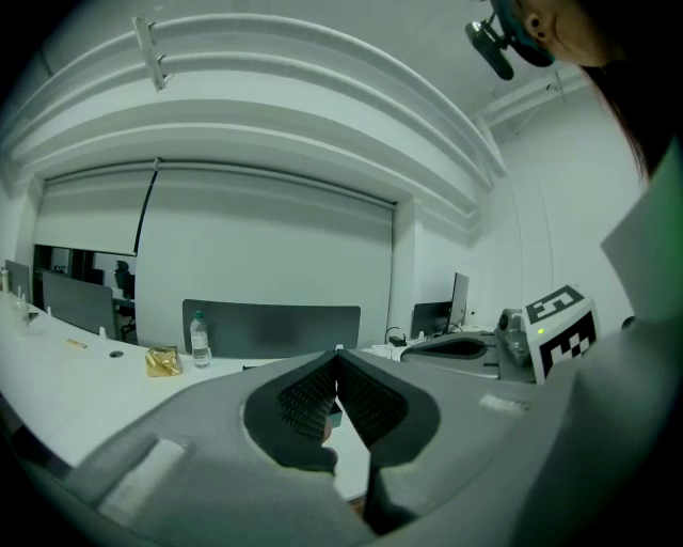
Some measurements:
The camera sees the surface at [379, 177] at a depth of 99.8 cm.
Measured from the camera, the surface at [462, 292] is 102.2 cm away.
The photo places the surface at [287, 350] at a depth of 67.6 cm.
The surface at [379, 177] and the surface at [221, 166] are 103.5 cm apart.
